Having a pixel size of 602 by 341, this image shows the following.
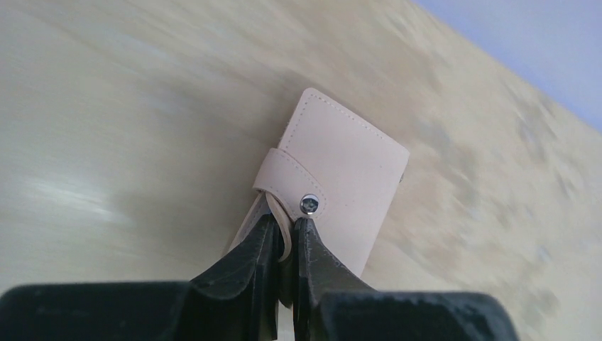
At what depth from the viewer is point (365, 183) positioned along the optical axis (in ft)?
0.538

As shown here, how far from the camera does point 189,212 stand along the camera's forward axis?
0.486 feet

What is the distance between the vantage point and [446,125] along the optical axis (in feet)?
0.722

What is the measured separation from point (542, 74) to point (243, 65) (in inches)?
9.81

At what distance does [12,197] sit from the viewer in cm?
11.9

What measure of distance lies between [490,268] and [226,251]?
0.220 metres

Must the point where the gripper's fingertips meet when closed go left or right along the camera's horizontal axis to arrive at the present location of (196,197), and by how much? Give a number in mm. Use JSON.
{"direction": "left", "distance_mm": 45}

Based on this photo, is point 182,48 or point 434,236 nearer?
point 182,48

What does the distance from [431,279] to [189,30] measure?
0.220m

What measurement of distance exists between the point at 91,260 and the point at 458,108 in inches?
9.53

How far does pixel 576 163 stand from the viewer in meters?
0.302

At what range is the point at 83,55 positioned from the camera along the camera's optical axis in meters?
0.127

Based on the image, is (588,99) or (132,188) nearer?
(132,188)

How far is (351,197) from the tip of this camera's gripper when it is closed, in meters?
0.036

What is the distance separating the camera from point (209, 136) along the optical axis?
0.493 feet

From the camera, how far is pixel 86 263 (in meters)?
0.131

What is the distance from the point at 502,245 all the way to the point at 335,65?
0.210 meters

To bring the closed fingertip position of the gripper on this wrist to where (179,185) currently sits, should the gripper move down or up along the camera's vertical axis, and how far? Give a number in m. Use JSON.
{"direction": "up", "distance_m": 0.018}

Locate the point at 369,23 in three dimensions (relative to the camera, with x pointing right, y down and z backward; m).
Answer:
(0.040, -0.091, -0.187)

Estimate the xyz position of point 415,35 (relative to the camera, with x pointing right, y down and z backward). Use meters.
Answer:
(0.074, -0.091, -0.203)

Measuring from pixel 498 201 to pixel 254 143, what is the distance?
0.694ft

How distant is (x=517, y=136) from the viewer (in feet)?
0.844

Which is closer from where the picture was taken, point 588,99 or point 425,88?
point 425,88

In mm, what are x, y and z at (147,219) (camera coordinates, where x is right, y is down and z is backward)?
(-73, 22, -140)

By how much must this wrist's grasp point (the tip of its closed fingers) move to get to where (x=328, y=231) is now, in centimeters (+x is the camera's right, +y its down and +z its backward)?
(1.9, 0.7, -1.0)

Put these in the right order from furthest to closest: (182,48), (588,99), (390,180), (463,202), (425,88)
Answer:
(588,99)
(463,202)
(425,88)
(390,180)
(182,48)

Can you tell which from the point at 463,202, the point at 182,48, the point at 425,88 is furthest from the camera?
the point at 463,202
